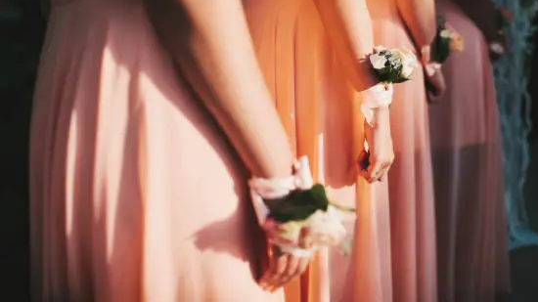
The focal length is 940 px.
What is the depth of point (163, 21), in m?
1.047
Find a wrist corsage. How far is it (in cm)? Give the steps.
Pixel: (297, 212)
Edges: (252, 178), (337, 244)
Span in the image = √((337 - 252)² + (244 - 178)²) = 108 px
Actual span ≈ 12.5 cm
Distance from the camera = focal length · actual span / span in the image = 940 · 12.5 / 108 = 108.8 cm
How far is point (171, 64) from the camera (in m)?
1.077
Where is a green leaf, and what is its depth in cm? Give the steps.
Pixel: (298, 204)
Edges: (270, 212), (326, 195)
Span in the image = √((326 - 270)² + (212 - 195)²) = 59 px
Actual span ≈ 6.7 cm
Distance from the camera = focal length · actual span / span in the image = 940 · 6.7 / 59 = 106.7 cm
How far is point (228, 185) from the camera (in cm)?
108.8
